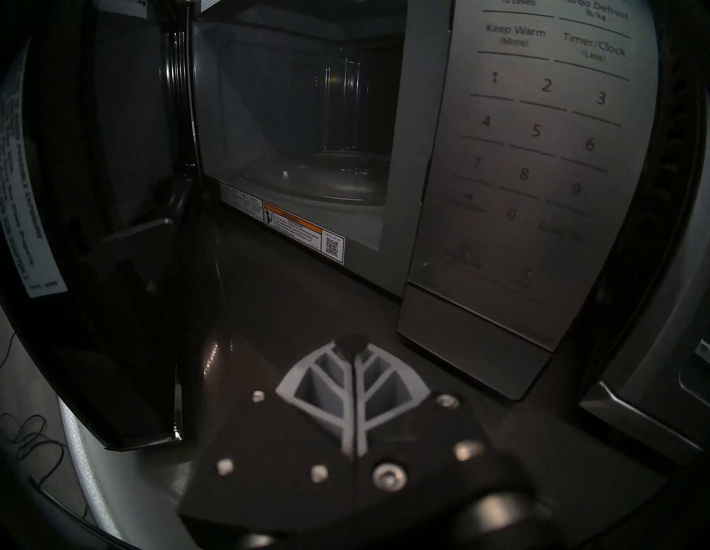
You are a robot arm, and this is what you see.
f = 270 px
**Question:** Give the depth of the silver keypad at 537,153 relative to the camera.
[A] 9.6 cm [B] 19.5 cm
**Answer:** A

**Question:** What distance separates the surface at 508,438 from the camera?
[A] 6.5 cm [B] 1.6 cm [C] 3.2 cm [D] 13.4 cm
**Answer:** D

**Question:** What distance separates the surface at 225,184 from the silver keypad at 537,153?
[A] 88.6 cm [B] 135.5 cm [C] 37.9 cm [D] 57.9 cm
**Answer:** C

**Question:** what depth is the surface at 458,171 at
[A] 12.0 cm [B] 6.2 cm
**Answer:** A

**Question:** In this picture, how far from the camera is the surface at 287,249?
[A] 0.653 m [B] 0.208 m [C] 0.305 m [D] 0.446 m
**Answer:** C

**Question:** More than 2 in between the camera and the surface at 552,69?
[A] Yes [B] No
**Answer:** A

